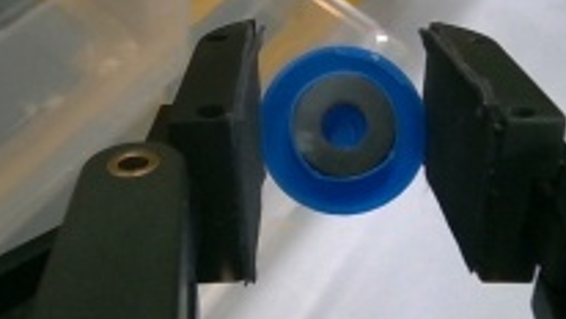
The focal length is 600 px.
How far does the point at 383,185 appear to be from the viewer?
0.113 meters

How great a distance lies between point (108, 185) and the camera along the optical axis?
0.075m

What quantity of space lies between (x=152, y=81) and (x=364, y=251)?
15.5 cm

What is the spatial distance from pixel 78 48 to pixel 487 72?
0.481 ft

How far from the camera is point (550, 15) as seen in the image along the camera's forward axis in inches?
16.94

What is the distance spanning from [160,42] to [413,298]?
0.623 ft

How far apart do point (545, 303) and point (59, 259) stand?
0.063 meters

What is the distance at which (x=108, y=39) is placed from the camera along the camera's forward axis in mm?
205

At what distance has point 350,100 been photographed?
0.112m

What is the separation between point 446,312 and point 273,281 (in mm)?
93

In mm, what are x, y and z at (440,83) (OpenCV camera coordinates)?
(28, -13, 102)

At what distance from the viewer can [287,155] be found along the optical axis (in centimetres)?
11.4

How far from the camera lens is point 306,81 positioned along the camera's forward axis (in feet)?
0.363

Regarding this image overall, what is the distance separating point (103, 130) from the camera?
9.20 inches

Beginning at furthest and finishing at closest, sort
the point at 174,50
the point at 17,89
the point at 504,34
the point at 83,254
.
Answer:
the point at 504,34 > the point at 174,50 > the point at 17,89 > the point at 83,254

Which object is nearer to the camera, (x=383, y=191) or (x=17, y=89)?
(x=383, y=191)

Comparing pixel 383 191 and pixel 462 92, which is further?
pixel 383 191

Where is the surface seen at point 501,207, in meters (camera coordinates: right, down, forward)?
(0.032, 0.007, 0.086)

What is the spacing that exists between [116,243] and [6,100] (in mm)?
143

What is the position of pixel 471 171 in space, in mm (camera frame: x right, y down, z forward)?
(29, 2, 90)

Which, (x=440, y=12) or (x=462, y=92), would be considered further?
(x=440, y=12)

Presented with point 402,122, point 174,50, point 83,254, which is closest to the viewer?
point 83,254

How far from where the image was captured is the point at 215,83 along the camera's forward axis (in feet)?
0.305
